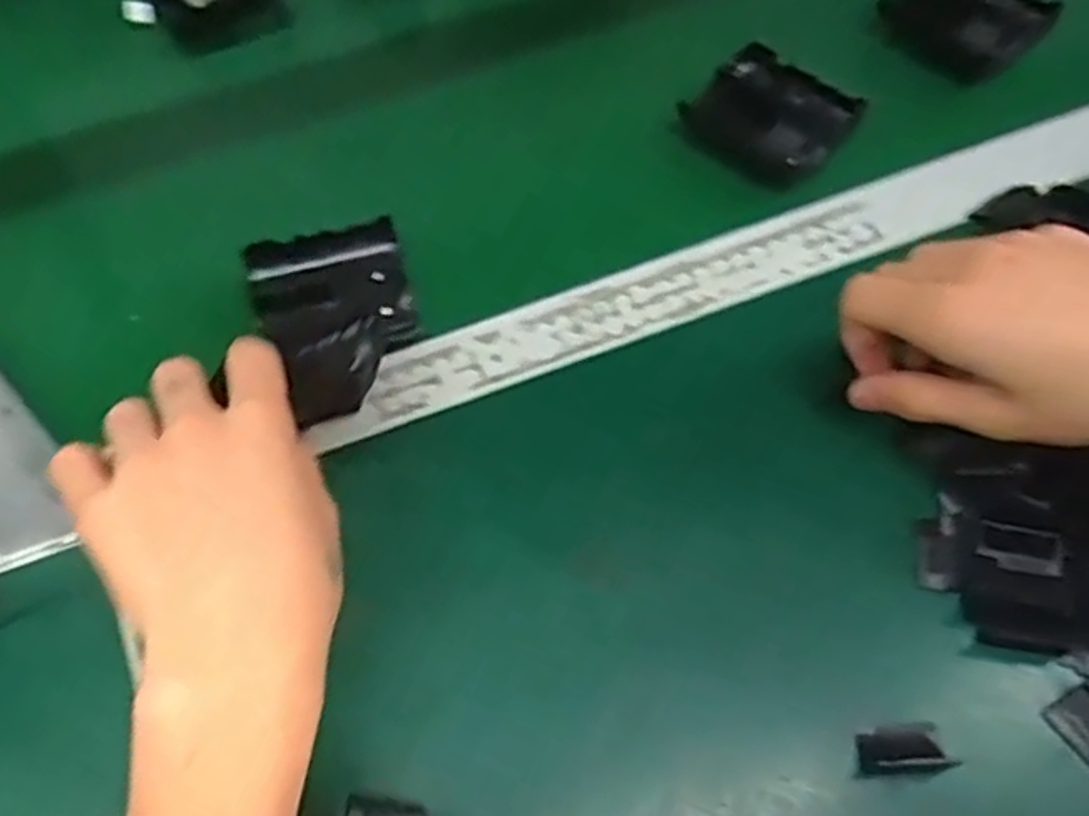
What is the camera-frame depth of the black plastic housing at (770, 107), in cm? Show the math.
Opposite edges: (706, 83), (834, 153)
Physical size across the view ≈ 8.1 cm
Size in the image = √((834 − 706)² + (153 − 83)²) = 146 px
Focal length ≈ 950 px
Distance from the camera = focal length × physical size ÷ size in the image = 950 × 8.1 ÷ 146 = 52.7 cm
